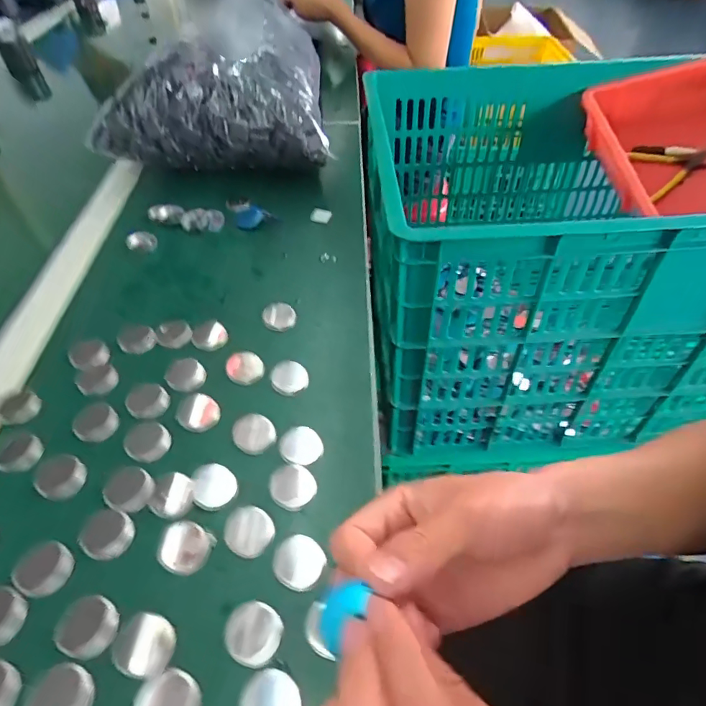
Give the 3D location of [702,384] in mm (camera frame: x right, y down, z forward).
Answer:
(470, 43, 637)

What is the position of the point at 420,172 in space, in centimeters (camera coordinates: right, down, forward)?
(12.7, -33.7, 88.4)

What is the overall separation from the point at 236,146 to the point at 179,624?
0.52 meters

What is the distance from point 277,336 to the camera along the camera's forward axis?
435 mm

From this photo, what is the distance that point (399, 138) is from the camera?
820mm

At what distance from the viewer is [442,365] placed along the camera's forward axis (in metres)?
0.58

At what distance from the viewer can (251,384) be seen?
39.9 centimetres

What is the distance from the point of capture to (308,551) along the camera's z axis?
304 mm

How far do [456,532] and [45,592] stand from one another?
0.26 meters

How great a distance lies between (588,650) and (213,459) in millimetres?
275

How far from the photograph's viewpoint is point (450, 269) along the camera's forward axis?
46.9cm

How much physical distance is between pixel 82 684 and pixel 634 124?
38.43 inches

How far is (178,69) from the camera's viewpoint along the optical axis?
54.4 cm

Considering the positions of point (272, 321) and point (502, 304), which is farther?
point (502, 304)

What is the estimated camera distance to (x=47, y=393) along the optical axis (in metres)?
0.39

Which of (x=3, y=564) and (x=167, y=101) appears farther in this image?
(x=167, y=101)

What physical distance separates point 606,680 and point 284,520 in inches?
8.50

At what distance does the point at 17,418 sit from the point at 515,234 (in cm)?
45.0

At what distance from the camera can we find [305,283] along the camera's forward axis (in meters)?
0.48

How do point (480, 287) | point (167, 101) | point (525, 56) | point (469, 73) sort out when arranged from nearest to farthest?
point (480, 287) → point (167, 101) → point (469, 73) → point (525, 56)

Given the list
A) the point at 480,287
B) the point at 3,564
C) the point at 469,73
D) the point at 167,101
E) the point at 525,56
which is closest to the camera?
the point at 3,564

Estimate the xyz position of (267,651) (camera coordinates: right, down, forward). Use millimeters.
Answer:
(-49, 169, 268)

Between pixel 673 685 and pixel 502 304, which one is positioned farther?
pixel 502 304
